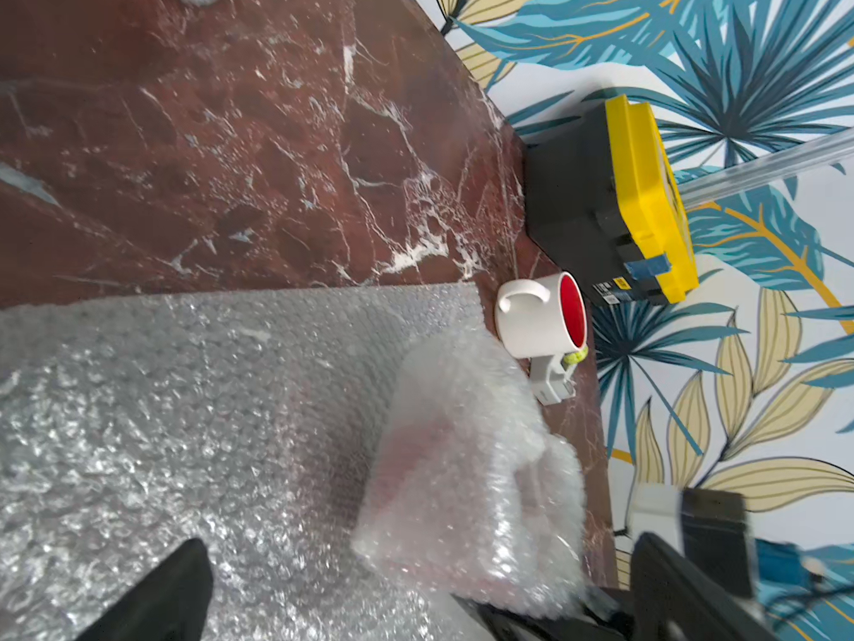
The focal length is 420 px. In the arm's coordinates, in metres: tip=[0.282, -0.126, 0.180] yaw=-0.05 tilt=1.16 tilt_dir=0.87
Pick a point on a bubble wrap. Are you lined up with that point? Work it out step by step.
Bubble wrap: pixel (158, 421)
Where the gripper would land if lowered straight down: (119, 513)
Offset right in the image ≈ 0.008 m
Offset up in the image ≈ 0.036 m
Image right, in the arm's axes = (cos(yaw), sin(yaw)) = (cos(-0.05), sin(-0.05)) = (0.999, -0.050)
Image up, in the arm's axes = (-sin(yaw), cos(yaw)) = (0.050, 0.999)
Move = offset right * image right + offset up * image up = 0.008 * (0.999, -0.050) + 0.036 * (0.050, 0.999) = (0.010, 0.036) m
Goal = tip + move = (0.282, -0.126) + (0.010, 0.036) = (0.292, -0.090) m
Distance to move = sqrt(0.010^2 + 0.036^2) = 0.037 m
Lined up (within 0.02 m)? 0.037 >= 0.02, so no
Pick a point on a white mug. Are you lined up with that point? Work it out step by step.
White mug: pixel (541, 308)
Where the gripper would land if lowered straight down: (119, 513)
Offset right in the image ≈ 0.341 m
Offset up in the image ≈ 0.172 m
Image right, in the arm's axes = (cos(yaw), sin(yaw)) = (cos(-0.05), sin(-0.05)) = (0.999, -0.050)
Image up, in the arm's axes = (-sin(yaw), cos(yaw)) = (0.050, 0.999)
Move = offset right * image right + offset up * image up = 0.341 * (0.999, -0.050) + 0.172 * (0.050, 0.999) = (0.349, 0.155) m
Goal = tip + move = (0.282, -0.126) + (0.349, 0.155) = (0.631, 0.029) m
Distance to move = sqrt(0.349^2 + 0.155^2) = 0.382 m
Lined up (within 0.02 m)? 0.382 >= 0.02, so no
